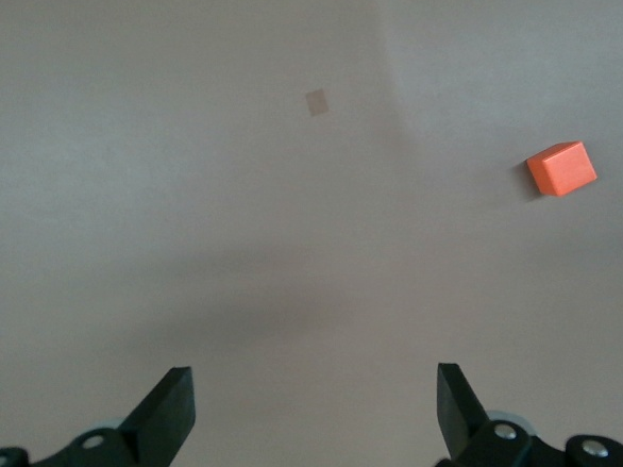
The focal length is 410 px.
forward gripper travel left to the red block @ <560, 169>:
317 millimeters.
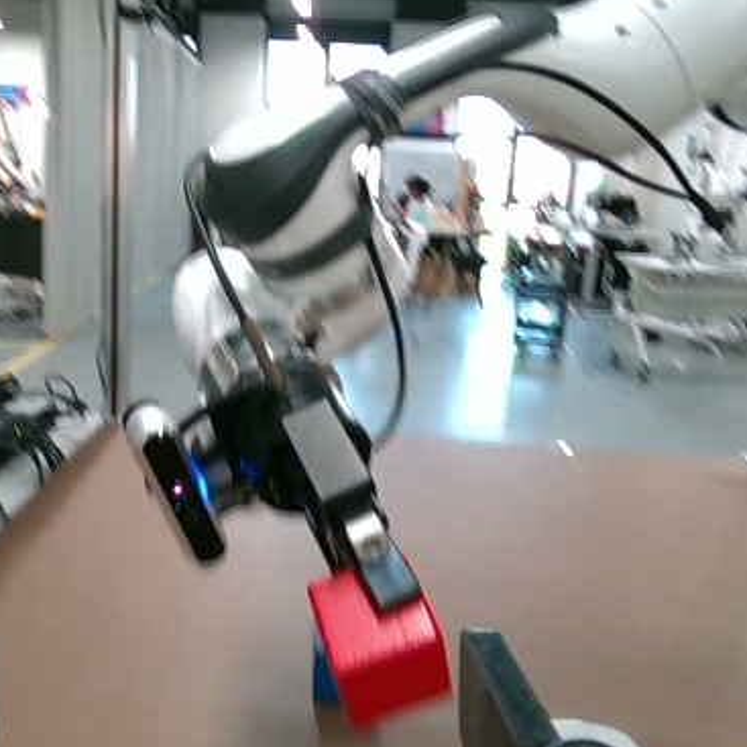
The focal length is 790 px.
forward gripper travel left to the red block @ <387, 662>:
242 millimeters.
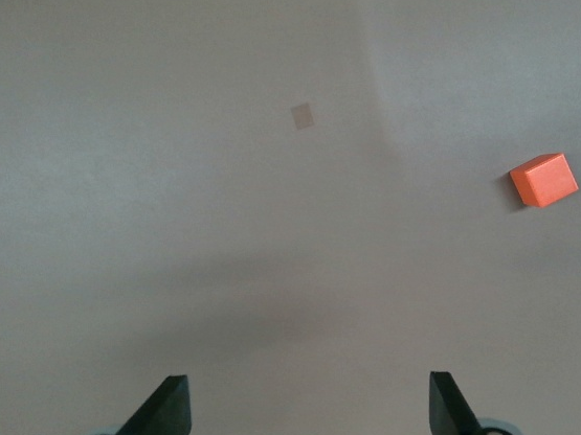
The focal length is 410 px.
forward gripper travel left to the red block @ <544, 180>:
316 millimeters.
